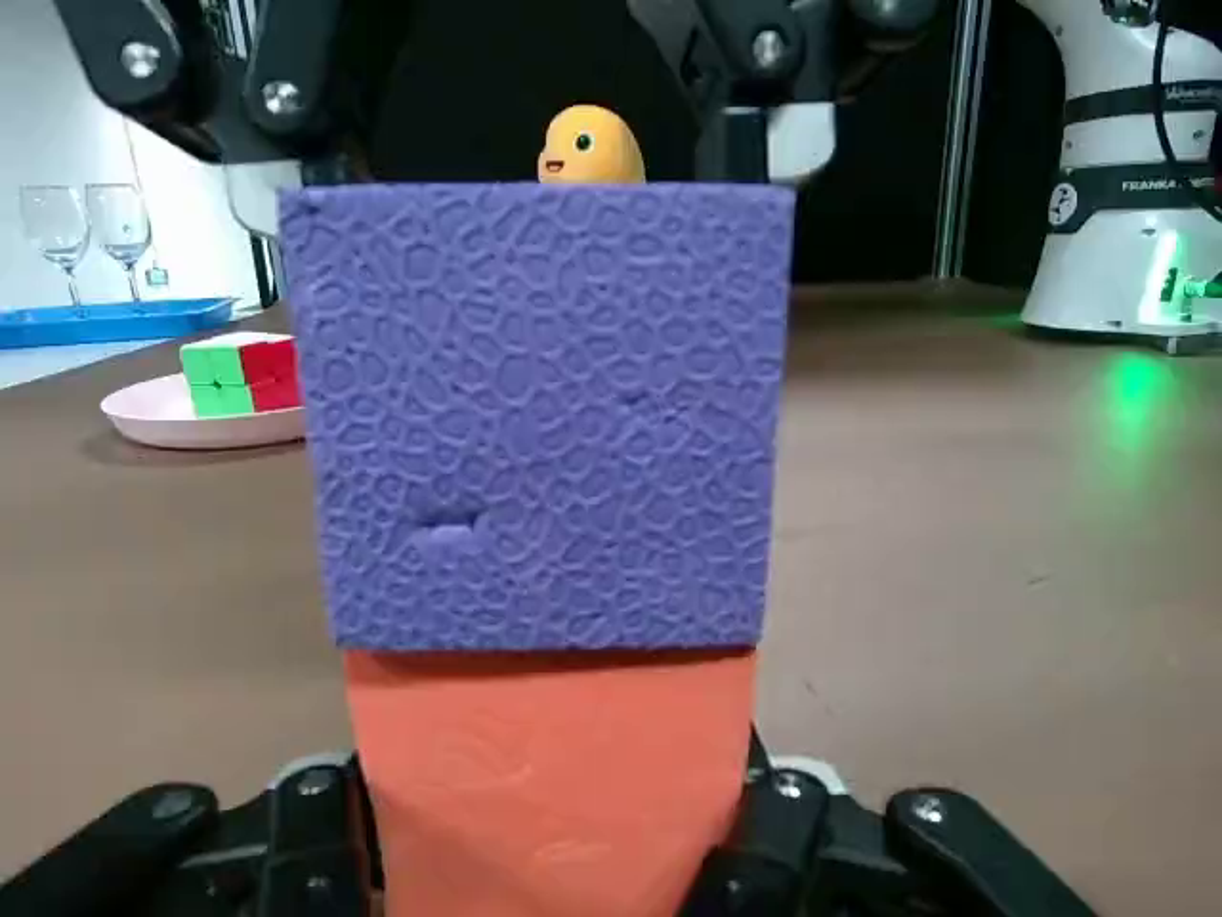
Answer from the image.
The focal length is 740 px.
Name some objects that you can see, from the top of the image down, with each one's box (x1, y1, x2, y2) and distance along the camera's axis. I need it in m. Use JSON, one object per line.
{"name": "yellow toy figure", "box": [538, 105, 645, 183], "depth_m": 0.772}
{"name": "wine glass", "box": [86, 183, 151, 302], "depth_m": 1.070}
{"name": "wine glass", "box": [19, 185, 90, 308], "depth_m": 1.029}
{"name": "blue tray", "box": [0, 298, 237, 350], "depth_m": 0.941}
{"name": "rubik's cube", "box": [179, 332, 300, 418], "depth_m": 0.450}
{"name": "pink plate", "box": [101, 374, 306, 449], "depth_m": 0.476}

